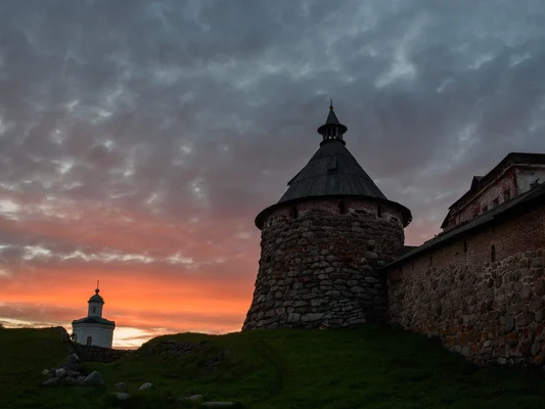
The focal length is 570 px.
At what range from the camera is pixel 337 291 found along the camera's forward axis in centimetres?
2102

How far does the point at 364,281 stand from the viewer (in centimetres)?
2132

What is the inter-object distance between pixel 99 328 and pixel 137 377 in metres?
41.7

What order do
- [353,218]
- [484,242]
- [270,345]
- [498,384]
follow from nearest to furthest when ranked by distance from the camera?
1. [498,384]
2. [484,242]
3. [270,345]
4. [353,218]

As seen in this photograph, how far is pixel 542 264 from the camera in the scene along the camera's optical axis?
39.2ft

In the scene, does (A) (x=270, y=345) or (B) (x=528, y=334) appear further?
(A) (x=270, y=345)

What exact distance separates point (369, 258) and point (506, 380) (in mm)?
10476

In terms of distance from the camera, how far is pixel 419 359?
14533mm

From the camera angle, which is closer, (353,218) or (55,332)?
(55,332)

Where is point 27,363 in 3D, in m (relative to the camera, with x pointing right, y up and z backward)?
(-6.18, -4.01, -14.45)

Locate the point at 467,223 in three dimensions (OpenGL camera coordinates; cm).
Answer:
(624, -61, -1805)

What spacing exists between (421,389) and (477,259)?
4.37 metres

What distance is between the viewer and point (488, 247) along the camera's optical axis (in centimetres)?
1419

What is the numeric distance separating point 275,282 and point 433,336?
7521 mm

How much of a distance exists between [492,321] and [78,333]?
46.3m

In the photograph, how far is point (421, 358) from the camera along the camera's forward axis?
14.6 meters

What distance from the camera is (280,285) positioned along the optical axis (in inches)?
867

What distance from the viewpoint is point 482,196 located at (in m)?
29.3

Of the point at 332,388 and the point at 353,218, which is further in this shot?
the point at 353,218

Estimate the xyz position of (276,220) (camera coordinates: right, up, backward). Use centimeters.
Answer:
(17, -66, -2347)

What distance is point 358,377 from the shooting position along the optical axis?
13250 mm

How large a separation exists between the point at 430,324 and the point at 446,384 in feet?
16.1

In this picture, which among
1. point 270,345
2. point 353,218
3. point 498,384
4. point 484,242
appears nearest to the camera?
point 498,384
